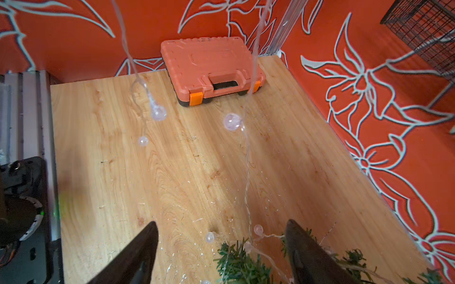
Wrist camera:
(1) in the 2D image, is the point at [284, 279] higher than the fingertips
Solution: No
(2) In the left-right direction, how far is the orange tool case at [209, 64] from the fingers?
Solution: Left: 41 mm
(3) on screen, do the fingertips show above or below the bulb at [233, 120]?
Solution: Below
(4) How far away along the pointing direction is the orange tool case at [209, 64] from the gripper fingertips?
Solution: About 418 mm
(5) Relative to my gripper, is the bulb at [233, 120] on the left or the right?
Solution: Right
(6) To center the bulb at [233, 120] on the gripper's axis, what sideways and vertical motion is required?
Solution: Right: 26 mm, then down: 71 mm
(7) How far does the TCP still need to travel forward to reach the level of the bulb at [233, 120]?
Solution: About 360 mm
